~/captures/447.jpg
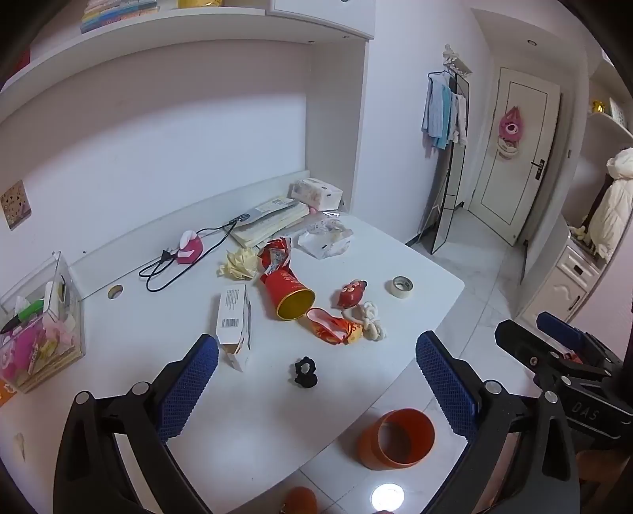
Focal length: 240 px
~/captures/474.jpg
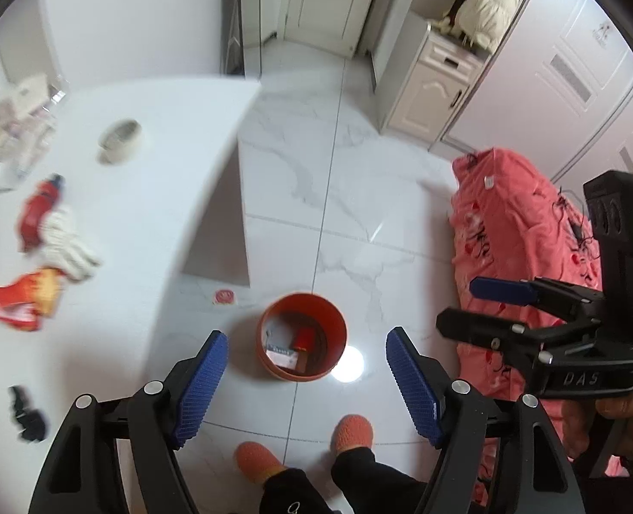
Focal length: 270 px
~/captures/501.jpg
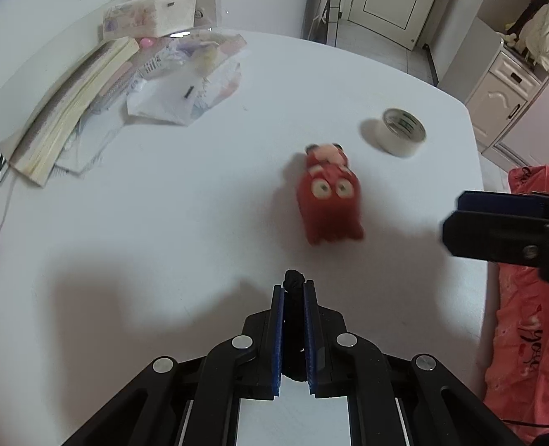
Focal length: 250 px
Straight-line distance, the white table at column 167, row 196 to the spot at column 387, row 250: 0.16m.
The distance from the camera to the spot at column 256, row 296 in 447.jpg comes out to 0.47m.
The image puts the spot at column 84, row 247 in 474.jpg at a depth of 0.14m.
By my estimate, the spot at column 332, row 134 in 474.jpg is 1.35m from the camera.
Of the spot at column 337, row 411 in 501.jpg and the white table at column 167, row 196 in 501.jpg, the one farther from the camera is the white table at column 167, row 196 in 501.jpg.
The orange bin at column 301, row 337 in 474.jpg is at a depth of 0.81m.
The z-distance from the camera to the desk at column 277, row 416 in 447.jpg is 0.30m.
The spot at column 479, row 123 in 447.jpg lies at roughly 1.83m from the camera.
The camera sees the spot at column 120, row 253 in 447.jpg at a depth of 0.46m.
